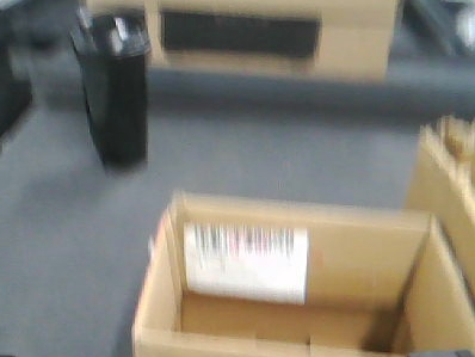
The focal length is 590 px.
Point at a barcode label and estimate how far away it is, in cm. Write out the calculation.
Location: (245, 262)
Opposite edges: (185, 259), (306, 266)
Size in the image = sqrt((306 - 185)^2 + (266 - 259)^2) = 121 px
Real size ≈ 9.8 cm
Depth = focal length * real size / size in the image = 590 * 9.8 / 121 = 47.8 cm
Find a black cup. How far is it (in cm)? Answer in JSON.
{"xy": [112, 47], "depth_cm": 67.6}
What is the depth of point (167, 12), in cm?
89.7
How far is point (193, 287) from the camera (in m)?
0.495
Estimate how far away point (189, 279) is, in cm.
49.1
